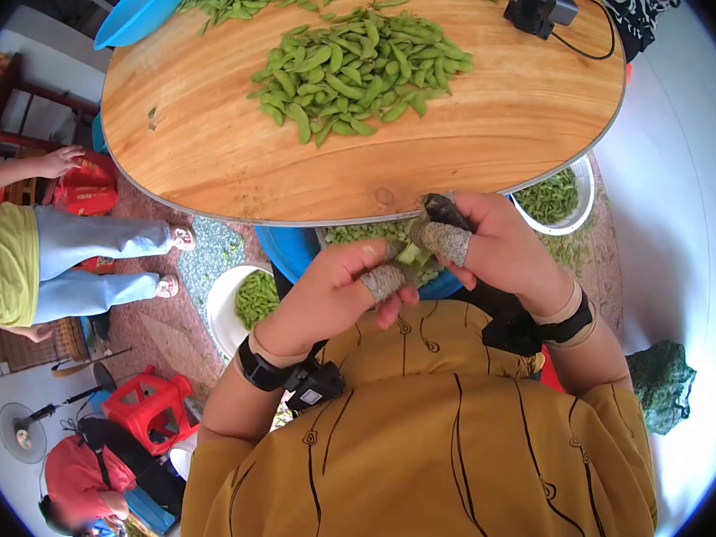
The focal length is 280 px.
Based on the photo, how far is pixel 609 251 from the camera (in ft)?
2.952

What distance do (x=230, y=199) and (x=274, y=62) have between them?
0.555ft

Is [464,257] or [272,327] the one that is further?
[272,327]

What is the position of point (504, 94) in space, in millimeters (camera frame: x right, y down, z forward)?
(169, -196, 235)

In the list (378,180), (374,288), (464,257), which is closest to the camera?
(464,257)

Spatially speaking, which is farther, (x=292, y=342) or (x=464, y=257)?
(x=292, y=342)

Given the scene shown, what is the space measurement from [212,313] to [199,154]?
0.566 meters

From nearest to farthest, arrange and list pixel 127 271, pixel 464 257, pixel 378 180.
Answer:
1. pixel 464 257
2. pixel 378 180
3. pixel 127 271

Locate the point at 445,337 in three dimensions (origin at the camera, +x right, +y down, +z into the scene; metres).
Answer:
(0.095, 0.075, 0.283)

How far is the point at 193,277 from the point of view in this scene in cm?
112.7

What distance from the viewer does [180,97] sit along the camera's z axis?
27.8 centimetres

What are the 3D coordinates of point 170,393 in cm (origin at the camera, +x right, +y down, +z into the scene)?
(-104.7, 71.2, 116.9)

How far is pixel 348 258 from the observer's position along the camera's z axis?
0.695 feet

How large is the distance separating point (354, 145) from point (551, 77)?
11.06 inches

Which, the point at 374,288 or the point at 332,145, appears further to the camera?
the point at 332,145

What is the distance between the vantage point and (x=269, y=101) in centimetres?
25.5

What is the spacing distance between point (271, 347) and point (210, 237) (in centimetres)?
106.5

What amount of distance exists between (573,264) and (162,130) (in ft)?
4.586

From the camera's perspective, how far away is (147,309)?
1.179 m

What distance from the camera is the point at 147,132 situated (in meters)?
0.288

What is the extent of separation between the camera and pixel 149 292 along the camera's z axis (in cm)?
103.7

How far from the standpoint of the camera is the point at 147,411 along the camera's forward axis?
0.920 metres

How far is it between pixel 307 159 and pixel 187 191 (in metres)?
0.164
